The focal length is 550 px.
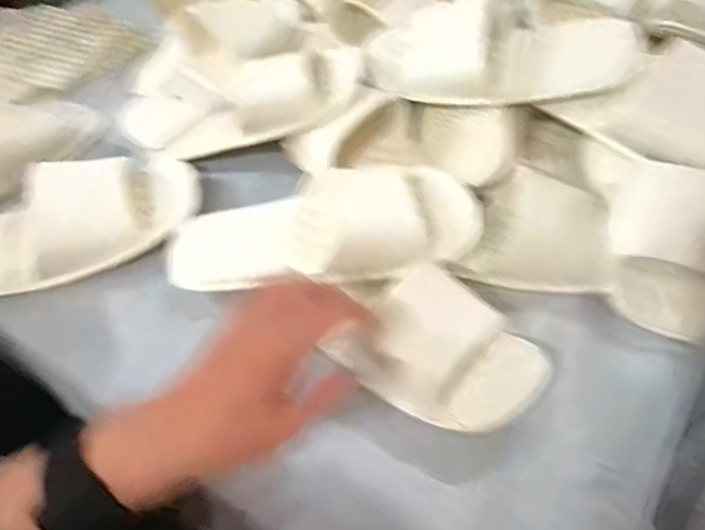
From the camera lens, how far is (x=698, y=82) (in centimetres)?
44.1

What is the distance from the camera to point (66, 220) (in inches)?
19.45

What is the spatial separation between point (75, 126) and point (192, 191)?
0.641ft

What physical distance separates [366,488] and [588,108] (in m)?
0.360

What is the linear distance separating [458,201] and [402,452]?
0.693 feet

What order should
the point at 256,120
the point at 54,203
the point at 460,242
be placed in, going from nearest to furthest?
the point at 460,242 → the point at 54,203 → the point at 256,120

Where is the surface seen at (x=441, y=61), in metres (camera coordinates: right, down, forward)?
(0.079, -0.180, 0.497)

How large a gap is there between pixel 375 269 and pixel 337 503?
0.564 feet

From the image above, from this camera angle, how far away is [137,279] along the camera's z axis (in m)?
0.465

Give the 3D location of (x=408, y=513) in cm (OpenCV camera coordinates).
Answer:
(3.7, 16.4, 36.2)

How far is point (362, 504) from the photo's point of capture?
366 mm

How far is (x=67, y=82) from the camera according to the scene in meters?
0.686

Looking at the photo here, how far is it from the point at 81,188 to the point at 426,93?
32.8cm

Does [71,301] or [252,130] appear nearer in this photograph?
[71,301]

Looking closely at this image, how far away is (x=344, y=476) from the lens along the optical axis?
1.226 ft

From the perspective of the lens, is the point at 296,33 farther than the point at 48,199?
Yes

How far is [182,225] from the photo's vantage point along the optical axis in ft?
1.619

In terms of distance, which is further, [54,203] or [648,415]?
[54,203]

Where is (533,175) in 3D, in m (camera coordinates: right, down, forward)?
(0.155, -0.077, 0.483)

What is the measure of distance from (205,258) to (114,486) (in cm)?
23.9

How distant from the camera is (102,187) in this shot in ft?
1.661

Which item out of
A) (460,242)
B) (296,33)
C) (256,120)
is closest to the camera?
(460,242)

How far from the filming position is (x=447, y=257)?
0.445 m
